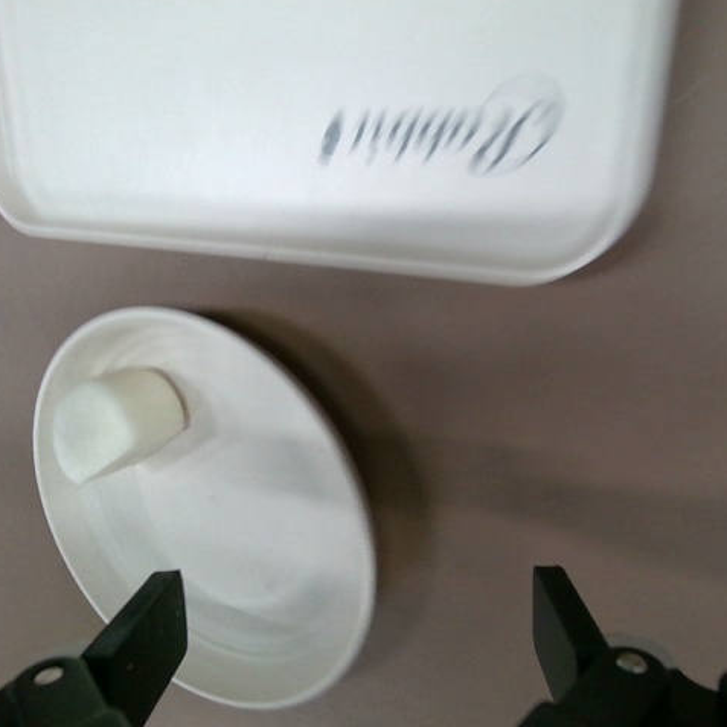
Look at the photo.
**Question:** To push the plate at pixel column 243, row 544 off the nearer of the photo's left and right edges, which side of it do I poke, left or right?
(1) right
(2) left
**Answer:** (1) right

**Question:** Where, left or right, would the bun at pixel column 121, row 422 be in a top-bottom flipped copy of the picture?
(1) left
(2) right
**Answer:** (1) left

